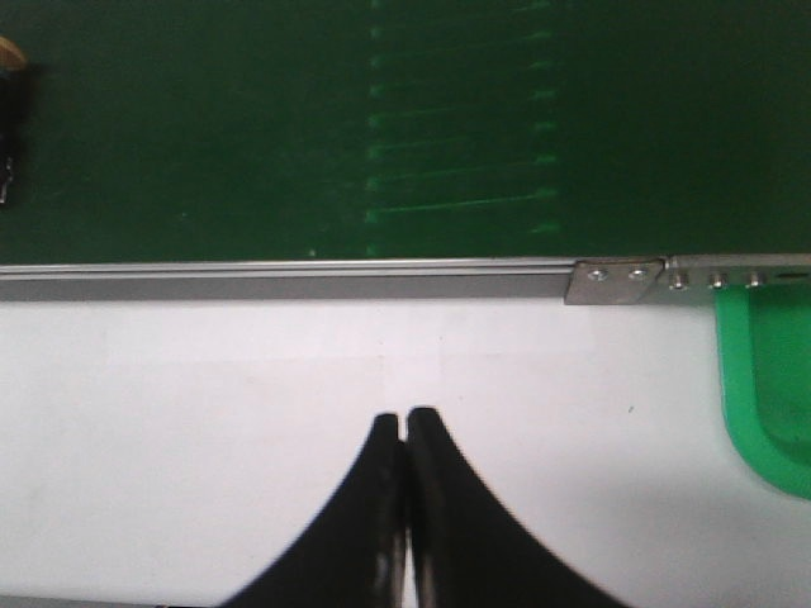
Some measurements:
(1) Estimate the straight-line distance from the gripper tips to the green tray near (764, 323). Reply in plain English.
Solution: 24.6 centimeters from the fingertips.
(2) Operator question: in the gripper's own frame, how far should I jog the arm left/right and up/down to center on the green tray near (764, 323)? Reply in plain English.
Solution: Move 16.6 centimeters right and 4.8 centimeters down.
